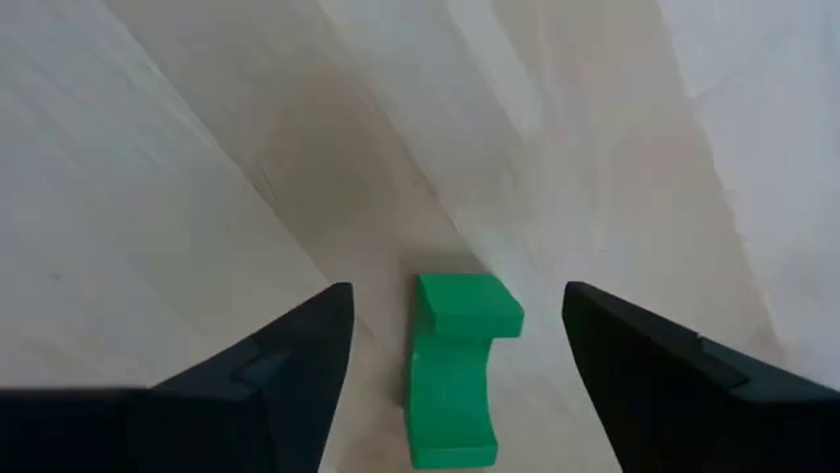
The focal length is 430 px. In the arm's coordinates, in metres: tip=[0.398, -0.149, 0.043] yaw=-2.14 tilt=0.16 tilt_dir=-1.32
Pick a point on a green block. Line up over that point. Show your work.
Green block: at (452, 368)
Going straight down, the gripper lands at: (432, 258)
Gap right in the picture ≈ 0.007 m
Gap up in the picture ≈ -0.038 m
Picture right, in the arm's axes = (cos(yaw), sin(yaw)) = (cos(-2.14), sin(-2.14)) = (-0.539, -0.842)
Picture up, in the arm's axes = (-sin(yaw), cos(yaw)) = (0.842, -0.539)
Move = gap right · picture right + gap up · picture up = 0.007 · (-0.539, -0.842) + (-0.038) · (0.842, -0.539) = (-0.036, 0.015) m
Goal = tip + move = (0.398, -0.149) + (-0.036, 0.015) = (0.362, -0.134) m
Length of the move = √((-0.036)² + 0.015²) = 0.039 m
Lined up already (within 0.02 m)? 0.039 ≥ 0.02, so no
